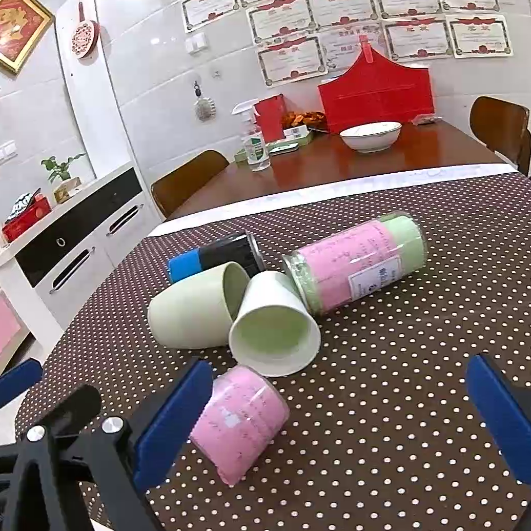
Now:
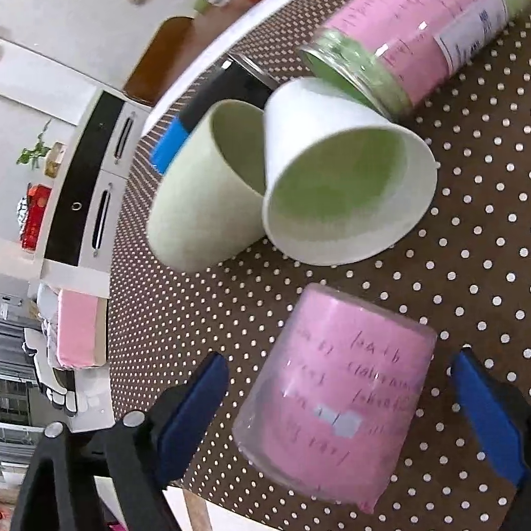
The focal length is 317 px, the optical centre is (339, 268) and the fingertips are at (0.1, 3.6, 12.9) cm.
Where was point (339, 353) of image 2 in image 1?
[241, 390]
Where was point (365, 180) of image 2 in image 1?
[285, 338]
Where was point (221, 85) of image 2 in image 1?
[232, 247]
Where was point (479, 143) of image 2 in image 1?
[352, 339]
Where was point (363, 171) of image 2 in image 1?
[286, 333]
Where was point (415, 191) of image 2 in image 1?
[307, 353]
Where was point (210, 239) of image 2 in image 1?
[192, 331]
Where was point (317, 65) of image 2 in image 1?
[286, 269]
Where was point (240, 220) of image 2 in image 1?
[216, 329]
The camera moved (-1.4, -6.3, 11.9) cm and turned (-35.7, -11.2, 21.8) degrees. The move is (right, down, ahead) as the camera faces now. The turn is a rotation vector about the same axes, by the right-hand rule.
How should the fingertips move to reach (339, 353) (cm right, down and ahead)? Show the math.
Same point in image 1: (241, 390)
Lens distortion: too large to triangulate
Estimated depth: about 9.7 cm
Right of the camera = (x - centre x) * depth / focal length = (339 - 339) * 9.7 / 317 = 0.0 cm
Down from the camera = (y - centre y) * depth / focal length = (353 - 268) * 9.7 / 317 = 2.6 cm
Offset = (right, down, depth) - fingertips = (0.0, 2.6, 9.7) - (0.1, 3.6, 12.9) = (-0.1, -1.0, -3.2) cm
Is that point where the fingertips would close? maybe
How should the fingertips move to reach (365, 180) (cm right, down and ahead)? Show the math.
Same point in image 1: (285, 338)
Lens distortion: too large to triangulate
Estimated depth: about 15.2 cm
Right of the camera = (x - centre x) * depth / focal length = (365 - 339) * 15.2 / 317 = 1.2 cm
Down from the camera = (y - centre y) * depth / focal length = (180 - 268) * 15.2 / 317 = -4.2 cm
Offset = (right, down, depth) - fingertips = (1.2, -4.2, 15.2) - (0.1, 3.6, 12.9) = (1.1, -7.8, 2.3) cm
Is that point where the fingertips would close? no
